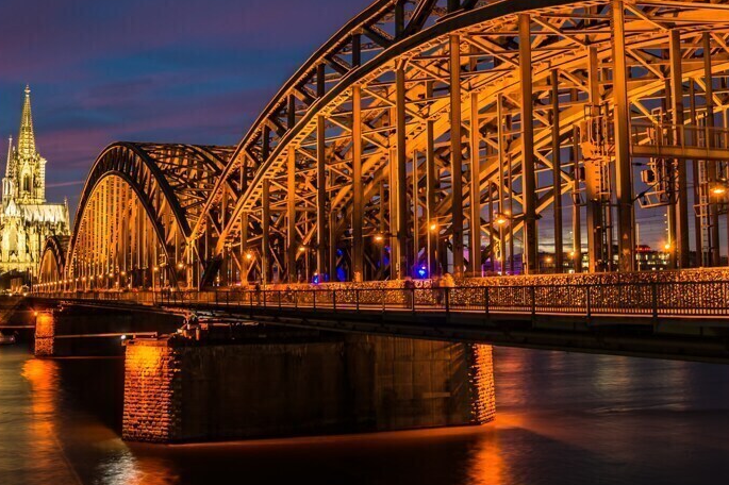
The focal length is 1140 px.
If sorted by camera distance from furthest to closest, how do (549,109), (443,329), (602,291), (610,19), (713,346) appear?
(549,109) → (610,19) → (443,329) → (602,291) → (713,346)

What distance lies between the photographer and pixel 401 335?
110ft

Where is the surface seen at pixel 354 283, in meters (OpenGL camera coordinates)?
(-0.39, -1.67, -46.97)

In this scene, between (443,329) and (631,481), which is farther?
(631,481)

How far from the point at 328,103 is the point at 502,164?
35.0 feet

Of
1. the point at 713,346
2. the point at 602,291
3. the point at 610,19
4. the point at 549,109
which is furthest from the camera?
the point at 549,109

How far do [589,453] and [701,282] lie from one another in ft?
82.2

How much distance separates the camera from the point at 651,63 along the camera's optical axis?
158 feet

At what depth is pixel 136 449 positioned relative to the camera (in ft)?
160

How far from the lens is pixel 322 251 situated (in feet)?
193

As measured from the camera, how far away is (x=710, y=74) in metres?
40.3

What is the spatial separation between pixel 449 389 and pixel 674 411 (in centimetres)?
1639

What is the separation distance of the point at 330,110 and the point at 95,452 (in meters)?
20.6

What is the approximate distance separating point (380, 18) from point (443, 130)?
11.6m

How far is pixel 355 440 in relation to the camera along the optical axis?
47.8m

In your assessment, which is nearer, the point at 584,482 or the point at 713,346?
the point at 713,346

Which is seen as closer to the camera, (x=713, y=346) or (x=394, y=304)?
(x=713, y=346)

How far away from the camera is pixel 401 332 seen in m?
33.5

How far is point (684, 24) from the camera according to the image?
131 feet

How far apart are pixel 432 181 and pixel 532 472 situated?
64.4 ft

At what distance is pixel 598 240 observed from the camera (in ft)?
123

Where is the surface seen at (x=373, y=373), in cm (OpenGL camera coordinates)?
(37, -565, -4963)

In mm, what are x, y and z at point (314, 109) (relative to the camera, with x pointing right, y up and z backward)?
(-2603, 6964, -59477)
